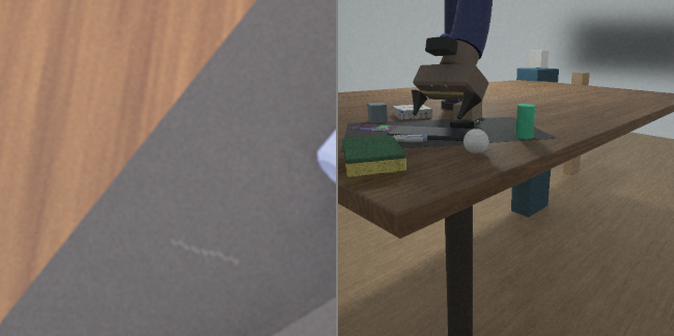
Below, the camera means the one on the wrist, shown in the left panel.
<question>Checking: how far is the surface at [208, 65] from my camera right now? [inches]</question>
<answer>~6.3in</answer>
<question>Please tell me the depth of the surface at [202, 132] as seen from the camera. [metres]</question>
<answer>~0.157m</answer>
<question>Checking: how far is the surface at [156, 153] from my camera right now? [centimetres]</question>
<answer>~15.8cm</answer>
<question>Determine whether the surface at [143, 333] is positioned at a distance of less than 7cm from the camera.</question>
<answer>nope</answer>
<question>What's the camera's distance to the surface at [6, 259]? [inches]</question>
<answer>~6.2in</answer>
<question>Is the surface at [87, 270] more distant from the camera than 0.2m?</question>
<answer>nope</answer>
